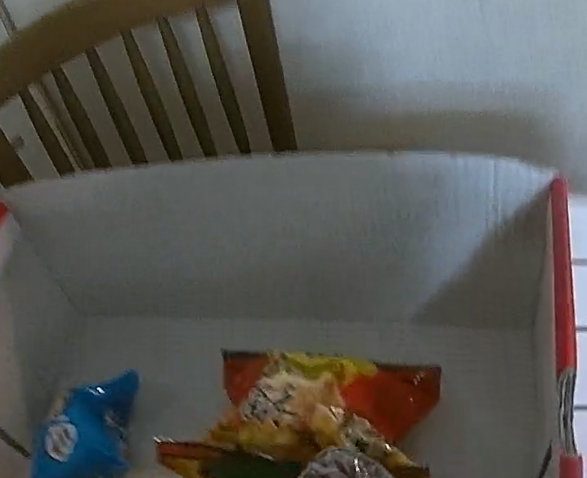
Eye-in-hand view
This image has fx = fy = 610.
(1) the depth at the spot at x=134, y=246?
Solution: approx. 31.5 cm
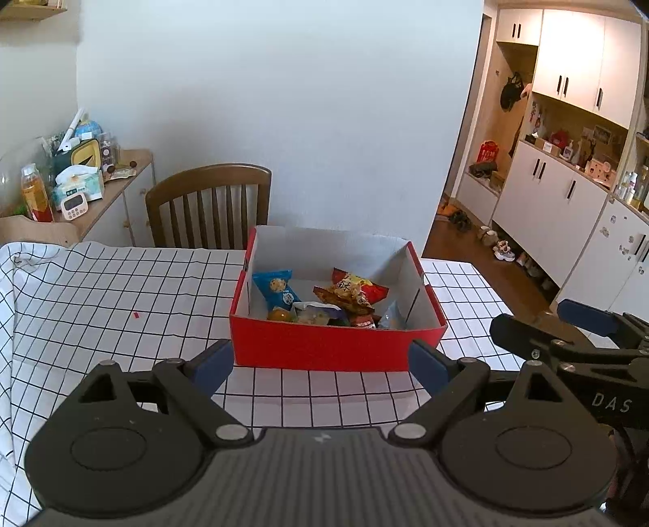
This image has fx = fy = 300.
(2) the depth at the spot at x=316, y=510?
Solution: approx. 3.8 cm
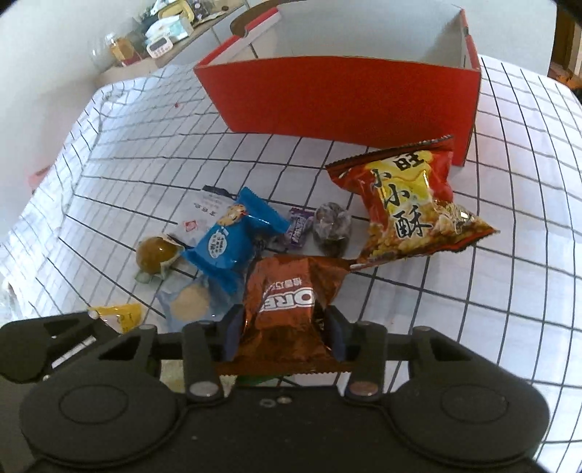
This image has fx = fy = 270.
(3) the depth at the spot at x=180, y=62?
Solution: approx. 63.8 cm
